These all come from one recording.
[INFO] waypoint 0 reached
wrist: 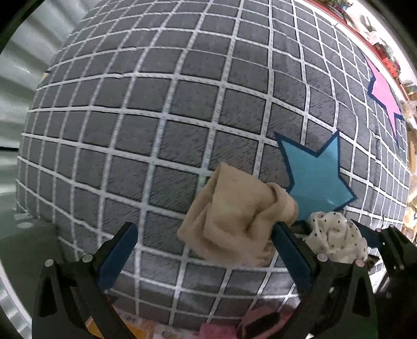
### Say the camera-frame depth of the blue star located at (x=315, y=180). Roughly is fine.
The z-distance from the camera to the blue star located at (x=315, y=180) is 14 cm.

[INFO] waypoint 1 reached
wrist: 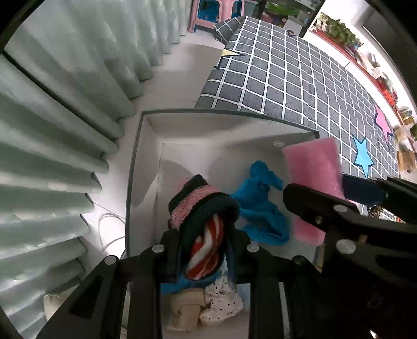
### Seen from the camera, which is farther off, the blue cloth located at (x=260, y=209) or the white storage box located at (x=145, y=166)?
Out of the blue cloth located at (x=260, y=209) and the white storage box located at (x=145, y=166), the one further from the camera is the blue cloth.

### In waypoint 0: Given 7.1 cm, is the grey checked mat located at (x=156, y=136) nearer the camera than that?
No

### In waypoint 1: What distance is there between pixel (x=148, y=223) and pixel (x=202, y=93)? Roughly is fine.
The Euclidean distance from pixel (x=148, y=223) to pixel (x=202, y=93) measures 22 cm.

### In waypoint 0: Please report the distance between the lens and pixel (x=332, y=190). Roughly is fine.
From the look of it, pixel (x=332, y=190) is 14 cm from the camera.

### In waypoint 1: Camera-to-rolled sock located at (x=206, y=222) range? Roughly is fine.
The rolled sock located at (x=206, y=222) has a depth from the camera of 9 cm.

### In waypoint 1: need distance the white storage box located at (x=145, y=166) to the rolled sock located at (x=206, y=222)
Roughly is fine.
Going straight from the white storage box located at (x=145, y=166) to the rolled sock located at (x=206, y=222) covers 11 cm.

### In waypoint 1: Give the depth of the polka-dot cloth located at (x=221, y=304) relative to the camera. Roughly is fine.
The polka-dot cloth located at (x=221, y=304) sits 15 cm from the camera.

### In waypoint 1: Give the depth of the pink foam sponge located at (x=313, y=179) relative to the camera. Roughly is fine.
The scene depth at the pink foam sponge located at (x=313, y=179) is 9 cm.

